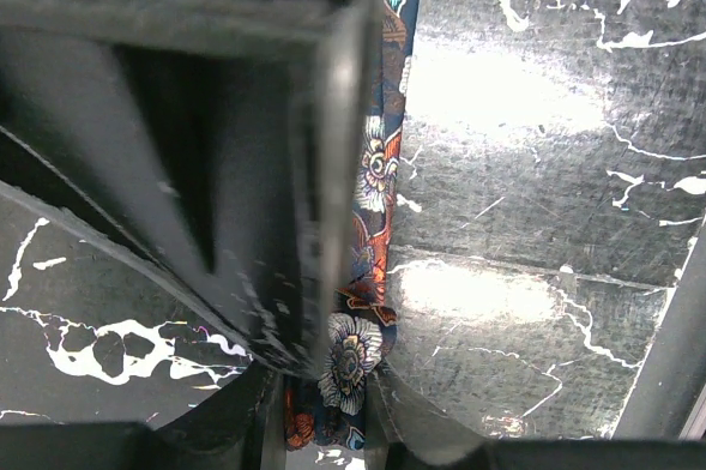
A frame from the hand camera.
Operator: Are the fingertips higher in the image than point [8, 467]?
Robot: yes
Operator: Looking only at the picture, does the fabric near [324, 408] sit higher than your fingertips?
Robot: no
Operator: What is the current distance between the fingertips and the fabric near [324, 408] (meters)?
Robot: 0.029 meters
